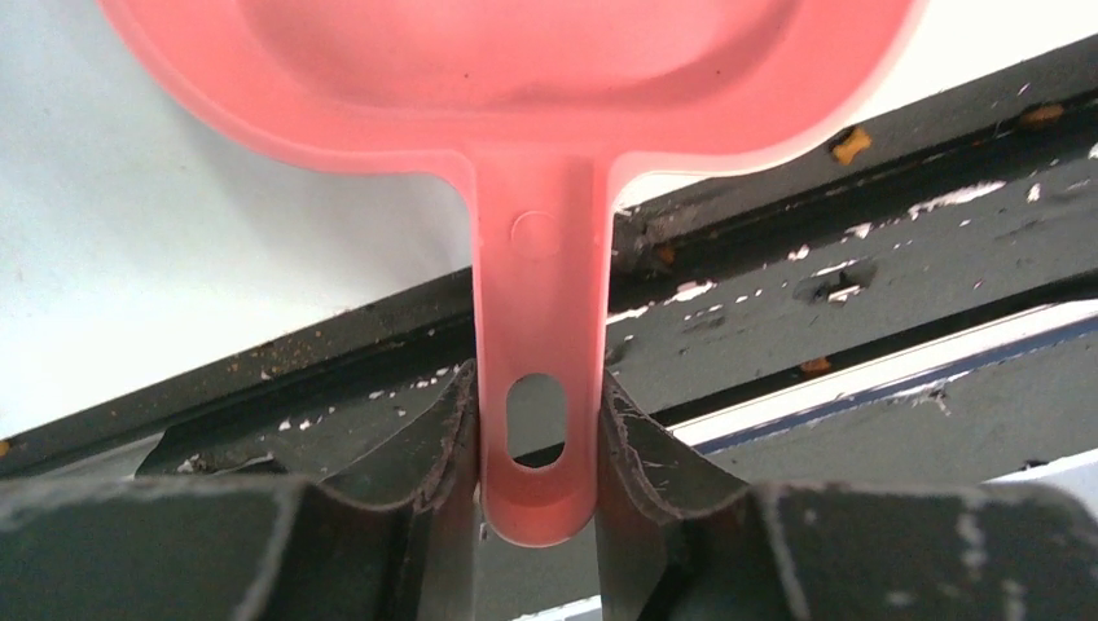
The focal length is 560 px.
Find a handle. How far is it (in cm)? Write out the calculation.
Location: (543, 216)
Endpoints: (478, 347), (604, 347)
Size in the image = 604 - 478 = 126 px
Physical size: about 2.5 cm
Depth = focal length * physical size / size in the image = 560 * 2.5 / 126 = 11.1 cm
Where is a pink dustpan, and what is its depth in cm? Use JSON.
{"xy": [527, 97], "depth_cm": 12.3}
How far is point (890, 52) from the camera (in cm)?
9.8
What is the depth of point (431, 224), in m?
0.140
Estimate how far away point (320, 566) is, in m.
0.040
